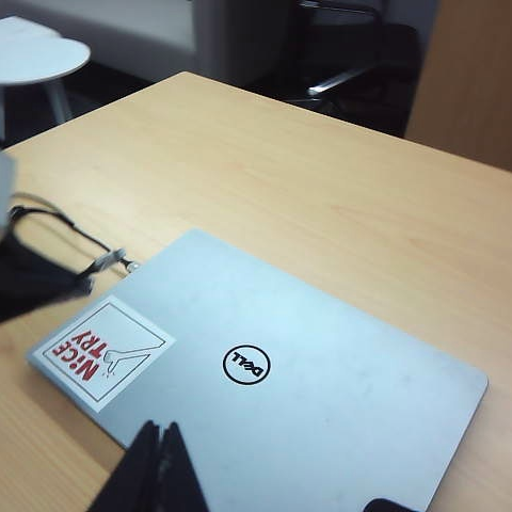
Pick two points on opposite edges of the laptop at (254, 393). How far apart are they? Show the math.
True span ≈ 32.0 cm
Opposite edges: (85, 309), (437, 486)
Apparent span = √((437 - 85)² + (486 - 309)²) = 394 px
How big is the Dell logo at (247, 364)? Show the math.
True span ≈ 4.0 cm
Opposite edges: (223, 364), (270, 364)
Apparent span = 270 - 223 = 47 px
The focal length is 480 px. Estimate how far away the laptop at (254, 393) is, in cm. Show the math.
Depth = focal length × true span / apparent span = 480 × 32.0 / 394 = 39.0 cm
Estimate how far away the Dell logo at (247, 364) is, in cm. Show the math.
Depth = focal length × true span / apparent span = 480 × 4.0 / 47 = 40.9 cm
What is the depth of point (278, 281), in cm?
48.4
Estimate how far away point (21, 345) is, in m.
0.459
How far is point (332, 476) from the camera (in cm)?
33.9
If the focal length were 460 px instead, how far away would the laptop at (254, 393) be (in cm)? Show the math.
Depth = focal length × true span / apparent span = 460 × 32.0 / 394 = 37.4 cm
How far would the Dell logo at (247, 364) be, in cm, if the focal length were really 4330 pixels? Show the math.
Depth = focal length × true span / apparent span = 4330 × 4.0 / 47 = 368.5 cm
